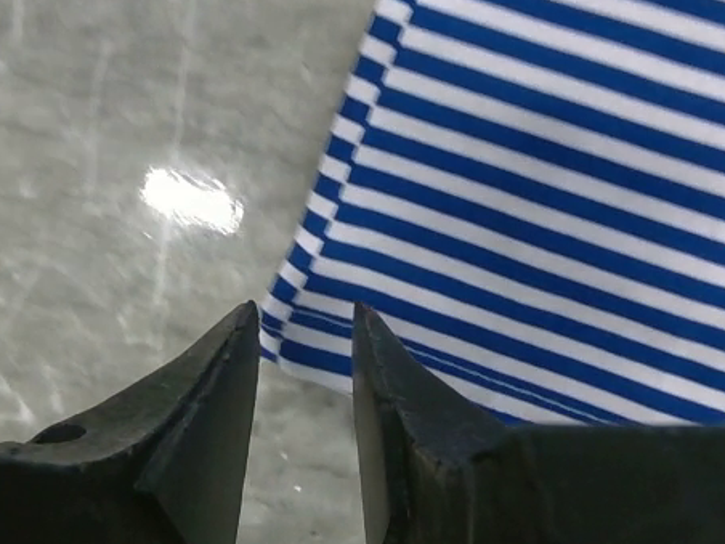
Question: What's the camera depth reading for the point at (215, 257)?
[a] 10 centimeters
[b] 17 centimeters
[c] 27 centimeters
[d] 45 centimeters
Answer: [b] 17 centimeters

Question: What's the camera depth reading for the point at (39, 377)?
[a] 33 centimeters
[b] 18 centimeters
Answer: [b] 18 centimeters

Question: What's the camera depth reading for the point at (239, 531)?
[a] 19 centimeters
[b] 10 centimeters
[c] 37 centimeters
Answer: [a] 19 centimeters

Question: What's the camera depth reading for the point at (125, 414)?
[a] 4 centimeters
[b] 8 centimeters
[c] 2 centimeters
Answer: [b] 8 centimeters

Question: What's the camera depth reading for the point at (188, 276)?
[a] 17 centimeters
[b] 26 centimeters
Answer: [a] 17 centimeters

Question: What's the camera depth reading for the point at (384, 167)?
[a] 9 centimeters
[b] 15 centimeters
Answer: [b] 15 centimeters

Question: In this picture, how far from the camera is the point at (28, 292)?
[a] 4 centimeters
[b] 18 centimeters
[c] 9 centimeters
[d] 36 centimeters
Answer: [b] 18 centimeters

Question: Next, the distance between the point at (28, 292) and the point at (384, 167).
[a] 11 centimeters
[b] 7 centimeters
Answer: [a] 11 centimeters

